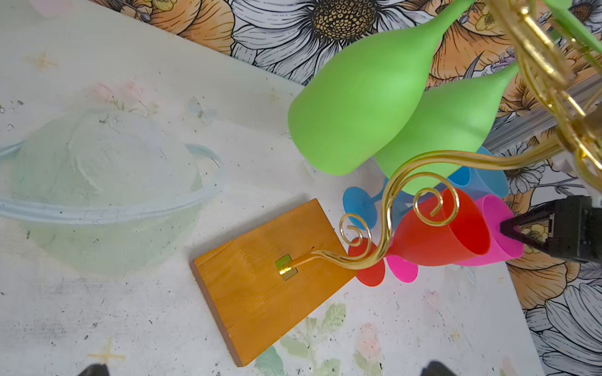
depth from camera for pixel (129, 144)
37.4 centimeters
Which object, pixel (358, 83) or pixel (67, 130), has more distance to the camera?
pixel (67, 130)
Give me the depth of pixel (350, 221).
53.7 centimeters
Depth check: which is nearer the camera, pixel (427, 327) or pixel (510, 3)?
pixel (510, 3)
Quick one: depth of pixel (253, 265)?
37.9 centimeters
